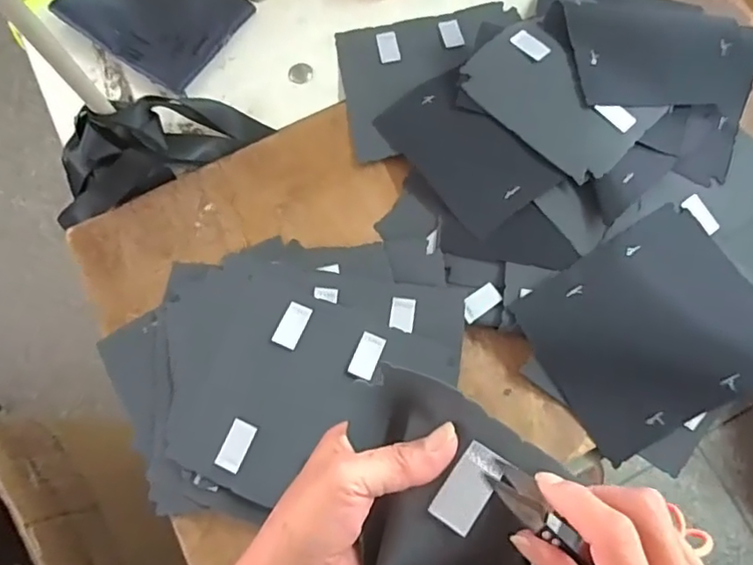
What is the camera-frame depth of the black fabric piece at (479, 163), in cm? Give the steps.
Opposite edges: (411, 90), (520, 210)
Actual size parallel to the image plane ≈ 14.7 cm
Apparent size = √((520 − 411)² + (210 − 90)²) = 162 px
Focal length ≈ 570 px
Distance = focal length × actual size / apparent size = 570 × 14.7 / 162 = 51.7 cm
